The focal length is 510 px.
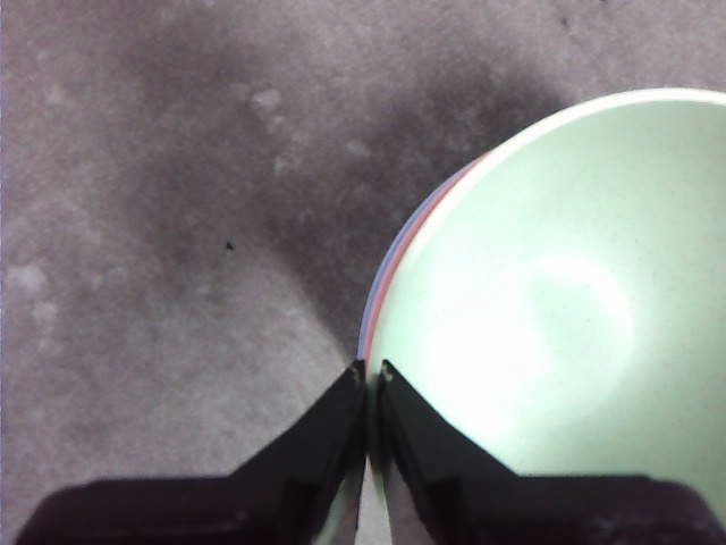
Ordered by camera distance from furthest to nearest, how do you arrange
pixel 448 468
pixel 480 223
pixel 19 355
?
pixel 19 355
pixel 480 223
pixel 448 468

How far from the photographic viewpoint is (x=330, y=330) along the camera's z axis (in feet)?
0.75

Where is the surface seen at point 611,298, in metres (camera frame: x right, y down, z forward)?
(0.088, 0.009, 0.190)

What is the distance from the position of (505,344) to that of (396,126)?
11.5 cm

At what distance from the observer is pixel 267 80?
0.24 metres

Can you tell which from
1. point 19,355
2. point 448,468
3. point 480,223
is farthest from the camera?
point 19,355

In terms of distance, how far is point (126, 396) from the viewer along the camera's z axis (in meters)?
0.22

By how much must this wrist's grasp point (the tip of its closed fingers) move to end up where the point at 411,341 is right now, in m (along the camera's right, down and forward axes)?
(0.012, -0.006, 0.024)

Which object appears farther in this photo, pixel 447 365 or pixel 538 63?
pixel 538 63

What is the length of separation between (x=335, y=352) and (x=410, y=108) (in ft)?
0.39

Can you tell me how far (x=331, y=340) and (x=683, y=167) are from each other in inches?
5.79

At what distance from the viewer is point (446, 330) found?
171 mm

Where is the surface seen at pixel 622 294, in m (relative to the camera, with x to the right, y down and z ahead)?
(0.092, 0.008, 0.189)

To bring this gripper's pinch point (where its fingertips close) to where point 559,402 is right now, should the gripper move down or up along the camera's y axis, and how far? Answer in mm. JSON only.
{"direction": "down", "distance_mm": 20}

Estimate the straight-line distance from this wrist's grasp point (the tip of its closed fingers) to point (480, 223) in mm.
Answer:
58

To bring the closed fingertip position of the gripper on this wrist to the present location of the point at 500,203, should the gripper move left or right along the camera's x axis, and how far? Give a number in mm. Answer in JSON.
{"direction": "right", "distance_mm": 39}

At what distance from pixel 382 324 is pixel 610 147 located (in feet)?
0.27

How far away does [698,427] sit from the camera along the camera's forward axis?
0.582ft

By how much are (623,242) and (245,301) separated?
15.2 centimetres

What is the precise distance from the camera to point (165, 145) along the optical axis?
229mm

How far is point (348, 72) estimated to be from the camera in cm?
24.0

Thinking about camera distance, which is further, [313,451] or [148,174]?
[148,174]

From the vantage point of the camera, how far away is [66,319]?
219 millimetres

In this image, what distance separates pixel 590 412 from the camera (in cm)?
18.9

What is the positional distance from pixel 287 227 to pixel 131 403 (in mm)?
99

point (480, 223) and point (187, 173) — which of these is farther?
point (187, 173)

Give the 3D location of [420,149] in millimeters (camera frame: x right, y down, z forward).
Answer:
(23, -58, 241)
